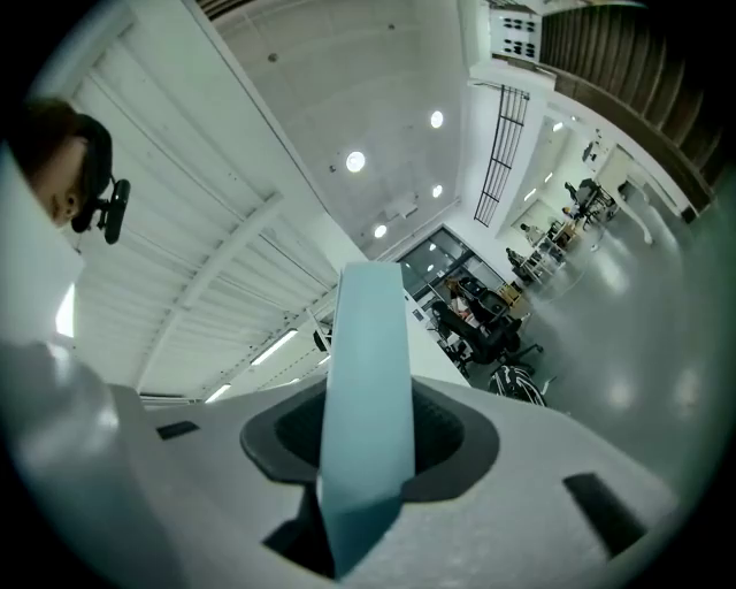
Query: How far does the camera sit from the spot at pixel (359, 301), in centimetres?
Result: 10 centimetres
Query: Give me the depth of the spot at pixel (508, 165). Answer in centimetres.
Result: 327 centimetres
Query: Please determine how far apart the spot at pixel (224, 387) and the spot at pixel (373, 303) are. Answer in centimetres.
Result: 544 centimetres
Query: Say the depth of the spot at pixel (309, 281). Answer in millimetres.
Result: 2614 millimetres
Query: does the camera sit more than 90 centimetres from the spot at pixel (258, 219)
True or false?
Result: true
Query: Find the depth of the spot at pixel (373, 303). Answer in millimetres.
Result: 104 millimetres
